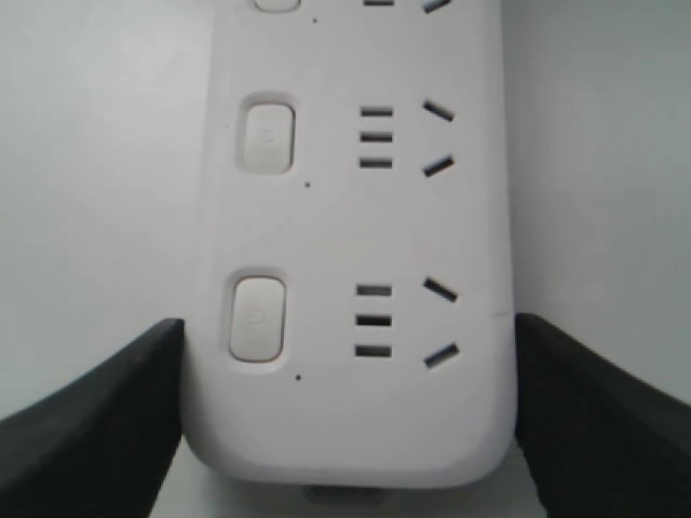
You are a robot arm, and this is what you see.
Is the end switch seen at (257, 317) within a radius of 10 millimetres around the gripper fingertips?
No
